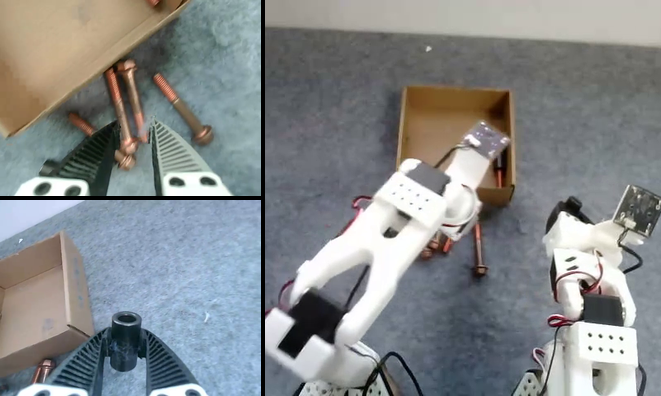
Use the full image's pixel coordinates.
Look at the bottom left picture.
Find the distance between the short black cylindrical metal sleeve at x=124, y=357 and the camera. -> About 11.4 centimeters
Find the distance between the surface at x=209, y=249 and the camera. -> About 23.2 centimeters
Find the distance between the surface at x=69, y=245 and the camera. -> About 25.5 centimeters
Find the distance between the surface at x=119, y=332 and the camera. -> About 10.9 centimeters
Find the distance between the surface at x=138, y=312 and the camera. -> About 22.0 centimeters
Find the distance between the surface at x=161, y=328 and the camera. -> About 20.2 centimeters
